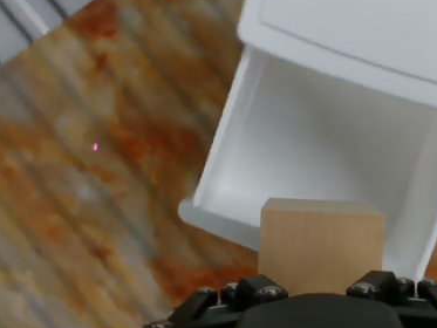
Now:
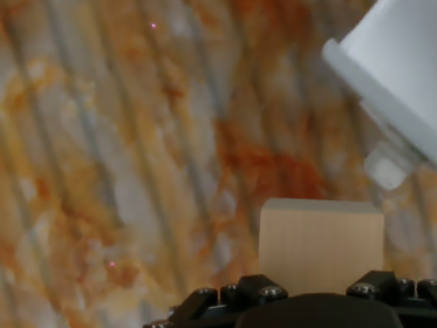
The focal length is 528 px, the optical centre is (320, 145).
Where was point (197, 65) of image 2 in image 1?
[113, 219]
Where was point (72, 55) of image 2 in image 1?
[1, 256]
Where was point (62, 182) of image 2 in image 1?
out of view
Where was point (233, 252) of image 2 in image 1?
out of view
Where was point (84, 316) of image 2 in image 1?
out of view
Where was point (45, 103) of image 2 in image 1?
out of view
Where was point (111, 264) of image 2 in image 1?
out of view
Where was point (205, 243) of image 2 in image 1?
out of view
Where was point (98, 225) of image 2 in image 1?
out of view
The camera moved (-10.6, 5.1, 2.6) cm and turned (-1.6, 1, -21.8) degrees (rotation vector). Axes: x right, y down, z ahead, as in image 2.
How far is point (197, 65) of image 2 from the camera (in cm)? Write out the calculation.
Same point in image 1: (113, 219)
Lens distortion: small
Corrected for the turn = (113, 219) rotated by (1.6, -1, 21.8) degrees = (93, 121)
Disparity in x = 93 - 197 = -104 px
Pixels from centre = 93 - 320 = -227 px
Depth = (focal length * move right - pixels from centre * move ahead) / disparity = (528 * (-10.6) - (-227) * 2.6) / (-104) = (-5596.8 - (-590.2)) / (-104) = -5006.6 / (-104) = 48.1 cm
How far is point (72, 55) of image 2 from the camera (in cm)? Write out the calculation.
Same point in image 1: (1, 256)
Lens distortion: small
Corrected for the turn = (1, 256) rotated by (1.6, -1, 21.8) degrees = (-27, 113)
Disparity in x = -27 - 72 = -99 px
Pixels from centre = -27 - 320 = -347 px
Depth = (focal length * move right - pixels from centre * move ahead) / disparity = (528 * (-10.6) - (-347) * 2.6) / (-99) = (-5596.8 - (-902.2)) / (-99) = -4694.6 / (-99) = 47.4 cm
